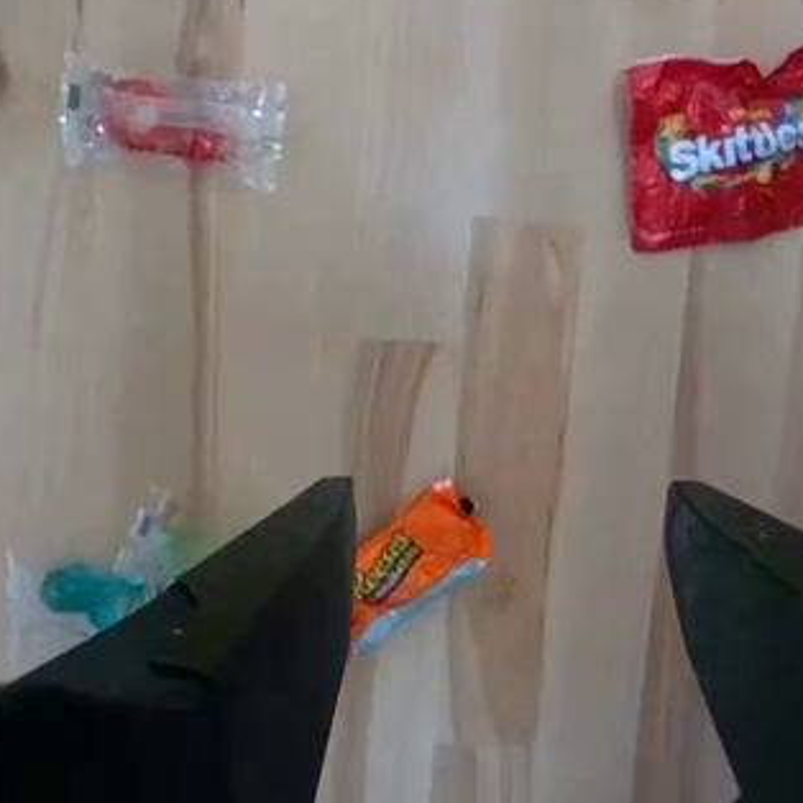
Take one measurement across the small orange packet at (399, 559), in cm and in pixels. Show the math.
True span ≈ 3.4 cm
Opposite edges: (379, 532), (430, 603)
Span in the image = √((430 - 379)² + (603 - 532)²) = 87 px
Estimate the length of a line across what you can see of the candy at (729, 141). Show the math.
True span ≈ 6.5 cm
Opposite edges: (721, 65), (740, 241)
Span in the image = √((740 - 721)² + (241 - 65)²) = 177 px
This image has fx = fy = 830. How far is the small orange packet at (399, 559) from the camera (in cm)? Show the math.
Depth = focal length × true span / span in the image = 830 × 3.4 / 87 = 32.4 cm
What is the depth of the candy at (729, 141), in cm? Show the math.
Depth = focal length × true span / span in the image = 830 × 6.5 / 177 = 30.5 cm
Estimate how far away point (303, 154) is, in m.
0.301
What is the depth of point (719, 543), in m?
0.089
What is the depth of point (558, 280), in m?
0.319
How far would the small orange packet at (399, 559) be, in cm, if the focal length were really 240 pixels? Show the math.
Depth = focal length × true span / span in the image = 240 × 3.4 / 87 = 9.4 cm
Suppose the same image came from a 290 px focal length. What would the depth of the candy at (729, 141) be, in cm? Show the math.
Depth = focal length × true span / span in the image = 290 × 6.5 / 177 = 10.6 cm
